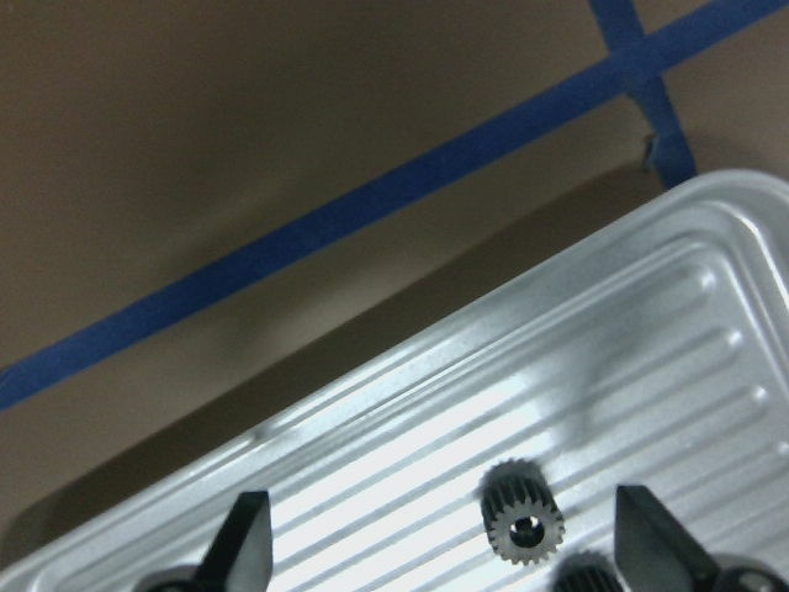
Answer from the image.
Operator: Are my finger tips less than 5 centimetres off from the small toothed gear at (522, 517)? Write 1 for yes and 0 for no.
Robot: 1
